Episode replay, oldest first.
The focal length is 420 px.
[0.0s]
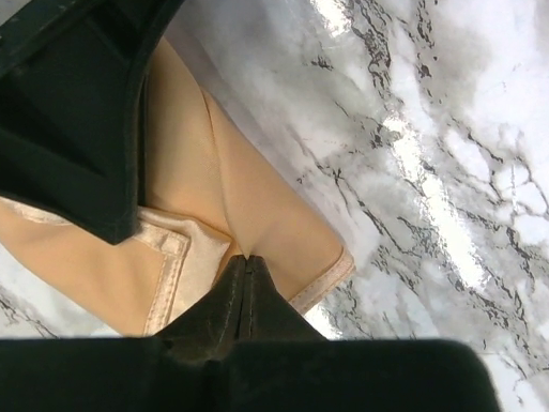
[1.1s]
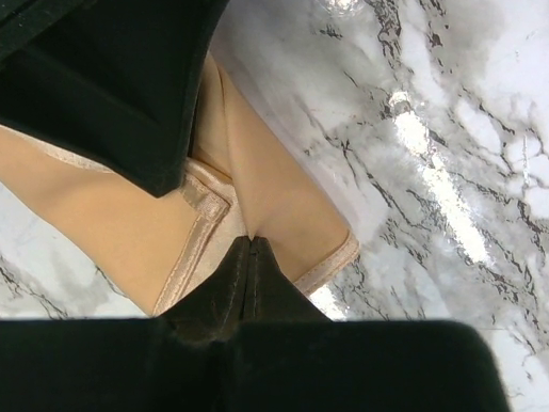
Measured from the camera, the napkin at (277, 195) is 14.7 cm away.
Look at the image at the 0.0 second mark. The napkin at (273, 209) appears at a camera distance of 15.0 cm.
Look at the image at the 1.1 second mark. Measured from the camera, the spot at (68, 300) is 20.2 cm away.
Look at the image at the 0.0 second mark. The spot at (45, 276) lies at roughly 17.2 cm from the camera.
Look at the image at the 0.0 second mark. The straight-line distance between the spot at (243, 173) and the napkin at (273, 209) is 1.6 cm.
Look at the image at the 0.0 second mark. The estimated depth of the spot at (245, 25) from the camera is 15.1 cm.
